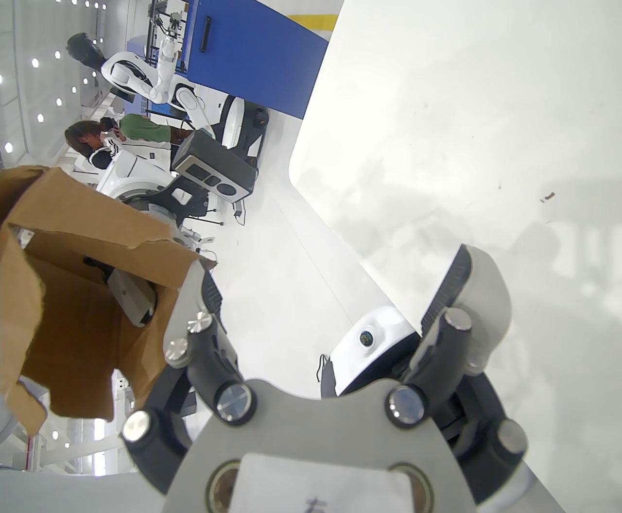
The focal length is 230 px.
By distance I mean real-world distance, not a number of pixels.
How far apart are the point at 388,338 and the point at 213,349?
70.0cm

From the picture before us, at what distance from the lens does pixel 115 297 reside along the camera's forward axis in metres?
0.151

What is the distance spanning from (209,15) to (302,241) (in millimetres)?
1370

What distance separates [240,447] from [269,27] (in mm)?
1458

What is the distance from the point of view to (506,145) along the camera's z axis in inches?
9.15

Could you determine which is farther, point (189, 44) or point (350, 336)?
point (189, 44)

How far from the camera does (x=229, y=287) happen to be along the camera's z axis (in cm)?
310.9

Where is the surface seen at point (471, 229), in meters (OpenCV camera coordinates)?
(0.168, -0.017, 0.258)

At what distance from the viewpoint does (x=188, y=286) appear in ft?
0.326

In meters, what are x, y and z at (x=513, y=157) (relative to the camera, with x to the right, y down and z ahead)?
(0.192, -0.085, 0.228)

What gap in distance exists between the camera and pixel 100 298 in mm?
150

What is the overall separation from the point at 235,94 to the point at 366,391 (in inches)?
55.51

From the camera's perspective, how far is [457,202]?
0.269 metres

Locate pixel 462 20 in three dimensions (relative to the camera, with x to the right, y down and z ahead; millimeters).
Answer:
(169, -265, 262)

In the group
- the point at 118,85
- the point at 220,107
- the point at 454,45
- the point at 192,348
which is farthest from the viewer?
the point at 220,107

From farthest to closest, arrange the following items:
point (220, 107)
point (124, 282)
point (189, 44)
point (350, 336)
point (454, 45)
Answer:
point (220, 107)
point (189, 44)
point (350, 336)
point (454, 45)
point (124, 282)

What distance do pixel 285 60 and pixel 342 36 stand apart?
0.937 metres

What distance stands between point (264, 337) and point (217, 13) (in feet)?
7.520

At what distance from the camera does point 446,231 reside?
279 mm

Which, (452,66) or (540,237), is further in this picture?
(452,66)

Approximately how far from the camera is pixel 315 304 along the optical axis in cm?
168.8

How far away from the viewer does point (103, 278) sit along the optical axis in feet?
0.501
